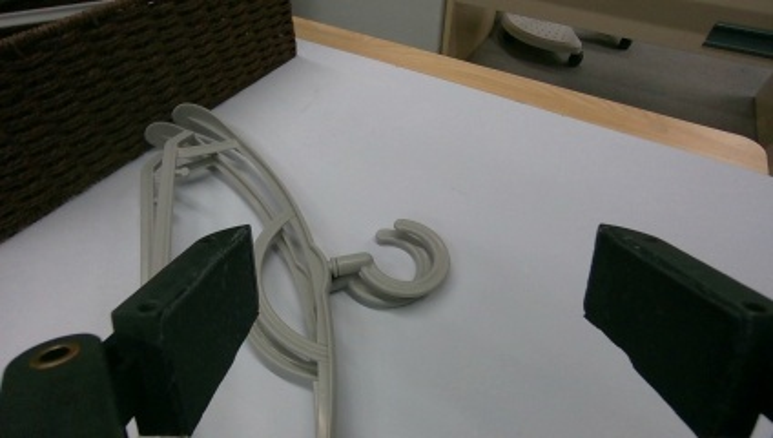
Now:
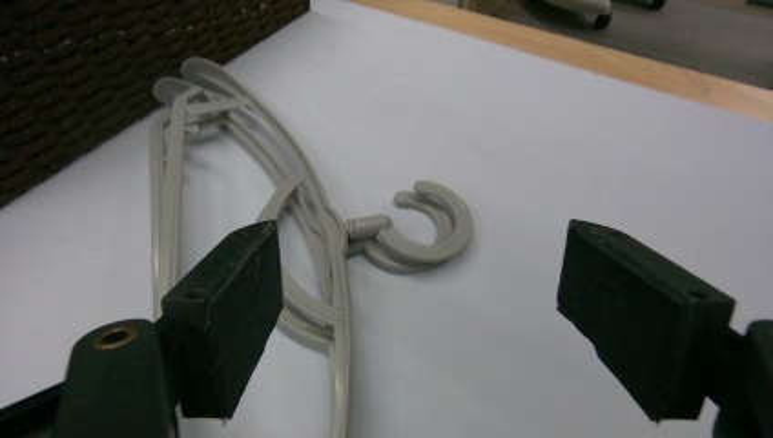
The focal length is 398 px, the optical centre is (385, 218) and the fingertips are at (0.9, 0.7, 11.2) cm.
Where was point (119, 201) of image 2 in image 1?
[109, 242]
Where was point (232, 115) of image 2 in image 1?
[221, 157]
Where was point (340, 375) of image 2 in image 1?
[323, 409]
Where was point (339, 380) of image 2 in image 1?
[323, 414]
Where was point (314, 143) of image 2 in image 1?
[299, 183]
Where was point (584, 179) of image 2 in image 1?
[556, 215]
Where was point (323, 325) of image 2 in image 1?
[307, 360]
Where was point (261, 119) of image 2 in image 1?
[249, 161]
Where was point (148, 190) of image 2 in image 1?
[138, 231]
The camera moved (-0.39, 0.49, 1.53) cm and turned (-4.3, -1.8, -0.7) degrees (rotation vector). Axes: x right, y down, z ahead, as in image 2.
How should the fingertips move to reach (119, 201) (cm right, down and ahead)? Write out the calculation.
Match in image 1: (109, 242)
Lens distortion: small
With the camera's turn undone = (109, 242) rotated by (4.3, 1.8, 0.7) degrees = (127, 209)
Parallax in x = 127 - 119 = 8 px, too small to triangulate
Depth by eye ≈ 28.4 cm
Right of the camera ≈ -19.2 cm
Down from the camera ≈ -1.2 cm
Offset = (right, down, depth) - fingertips = (-19.2, -1.2, 28.4) - (0.9, 0.7, 11.2) = (-20.1, -1.9, 17.2) cm
Is that point where the fingertips would close? no
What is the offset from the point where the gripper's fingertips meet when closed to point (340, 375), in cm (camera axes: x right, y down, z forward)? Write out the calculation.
Match in image 1: (323, 409)
Lens distortion: small
With the camera's turn undone = (323, 409) rotated by (4.3, 1.8, 0.7) degrees = (335, 372)
Parallax in x = 335 - 340 = -5 px, too small to triangulate
Depth by eye ≈ 19.7 cm
Right of the camera = (x - centre x) × depth / focal length = (340 - 385) × 19.7 / 398 = -2.2 cm
Down from the camera = (y - centre y) × depth / focal length = (375 - 218) × 19.7 / 398 = 7.8 cm
Offset = (right, down, depth) - fingertips = (-2.2, 7.8, 19.7) - (0.9, 0.7, 11.2) = (-3.1, 7.1, 8.5) cm
Is that point where the fingertips would close? no
